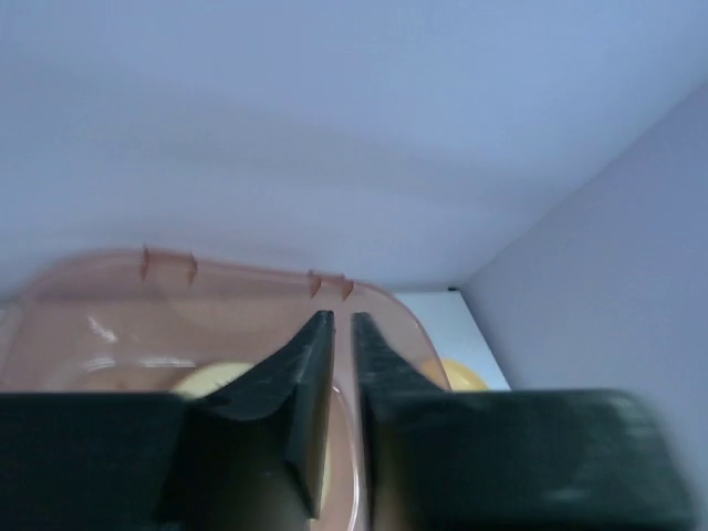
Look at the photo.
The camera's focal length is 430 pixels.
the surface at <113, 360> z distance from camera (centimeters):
44.8
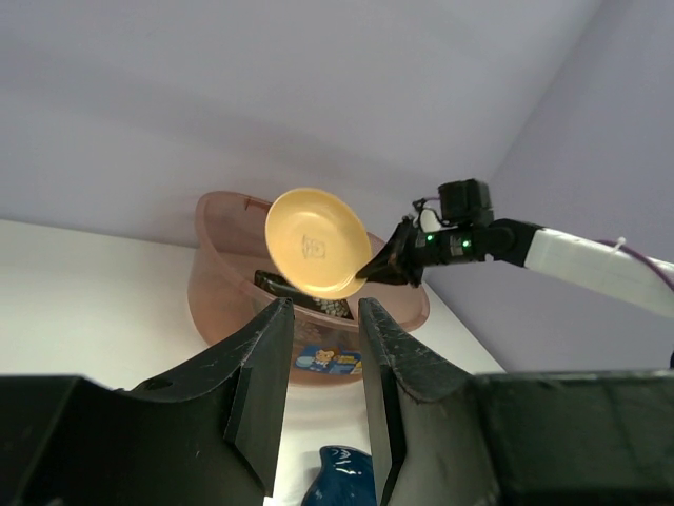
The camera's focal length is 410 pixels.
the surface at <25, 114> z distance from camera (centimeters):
58.4
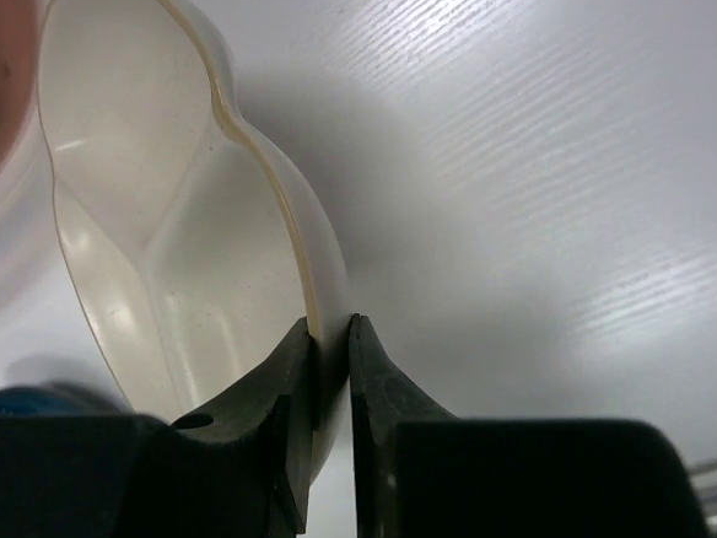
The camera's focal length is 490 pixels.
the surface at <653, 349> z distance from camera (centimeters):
23.0
